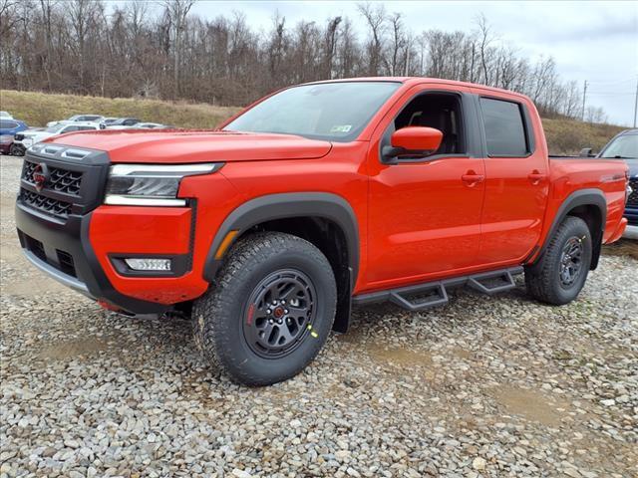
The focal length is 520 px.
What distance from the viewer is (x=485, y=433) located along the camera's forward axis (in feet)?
9.17

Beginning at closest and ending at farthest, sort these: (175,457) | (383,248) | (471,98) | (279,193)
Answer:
(175,457) → (279,193) → (383,248) → (471,98)

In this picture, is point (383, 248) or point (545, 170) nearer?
point (383, 248)

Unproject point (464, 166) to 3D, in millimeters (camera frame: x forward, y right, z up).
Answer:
(3838, 1066, 531)

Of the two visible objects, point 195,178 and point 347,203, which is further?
point 347,203

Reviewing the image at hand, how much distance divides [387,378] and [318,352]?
1.55 feet

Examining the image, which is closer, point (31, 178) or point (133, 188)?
point (133, 188)

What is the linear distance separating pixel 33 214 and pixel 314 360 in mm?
1941

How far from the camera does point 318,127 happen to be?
3.59 meters

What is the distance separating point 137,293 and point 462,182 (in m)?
2.38

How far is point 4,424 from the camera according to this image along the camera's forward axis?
8.54 ft

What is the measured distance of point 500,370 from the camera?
3592 millimetres

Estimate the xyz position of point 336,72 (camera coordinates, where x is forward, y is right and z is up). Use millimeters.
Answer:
(69000, 2305, 22058)

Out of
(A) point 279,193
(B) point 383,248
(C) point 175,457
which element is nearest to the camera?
(C) point 175,457

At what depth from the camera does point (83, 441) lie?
2.50 m

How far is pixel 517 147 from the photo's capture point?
4.46m

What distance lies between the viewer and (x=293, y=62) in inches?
2655

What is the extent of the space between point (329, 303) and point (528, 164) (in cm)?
229

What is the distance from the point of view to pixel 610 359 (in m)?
3.90

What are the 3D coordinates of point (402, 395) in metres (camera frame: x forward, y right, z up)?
(3.14, 0.50, -0.94)

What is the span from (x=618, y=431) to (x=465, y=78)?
235 feet

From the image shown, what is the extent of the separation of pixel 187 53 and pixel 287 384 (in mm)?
68319

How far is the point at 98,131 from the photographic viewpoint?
3279 mm
